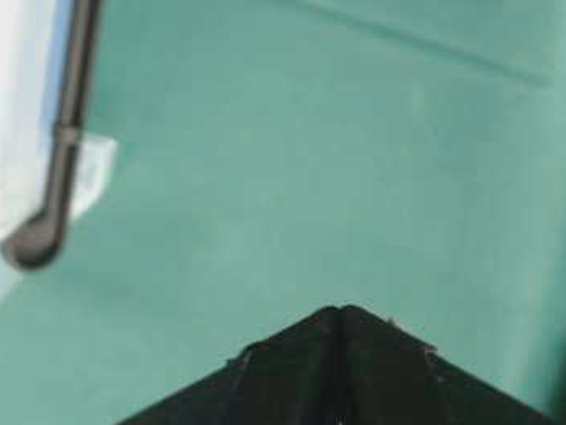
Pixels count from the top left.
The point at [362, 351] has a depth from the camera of 12.5 cm.
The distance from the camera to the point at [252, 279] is 44.7 cm.
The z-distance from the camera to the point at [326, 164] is 42.8 cm.
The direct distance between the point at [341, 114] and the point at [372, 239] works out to 5.3 cm.
